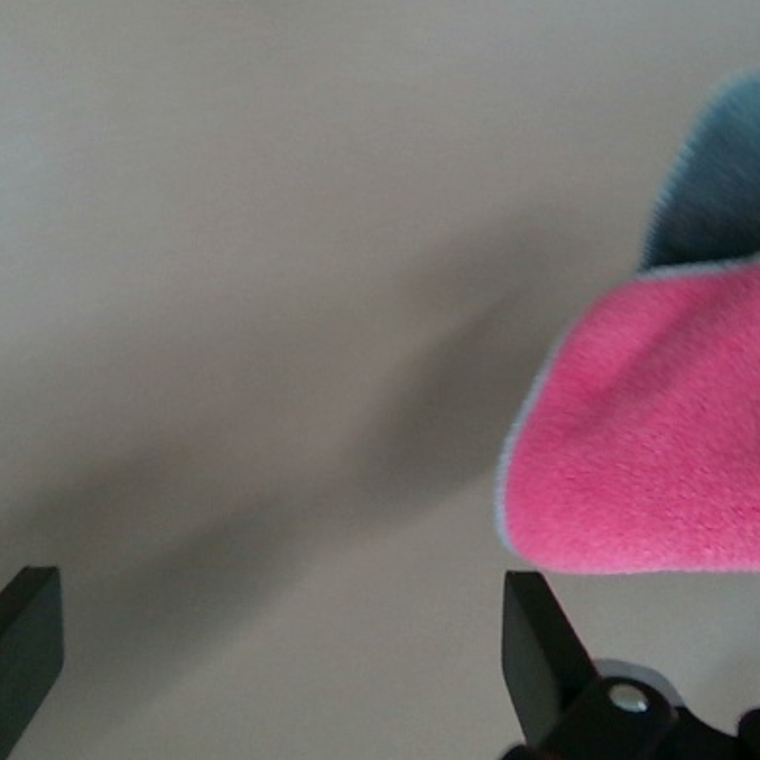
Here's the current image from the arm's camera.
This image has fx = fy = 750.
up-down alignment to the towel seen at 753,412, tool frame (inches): up by 1.0
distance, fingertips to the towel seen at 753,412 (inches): 5.7
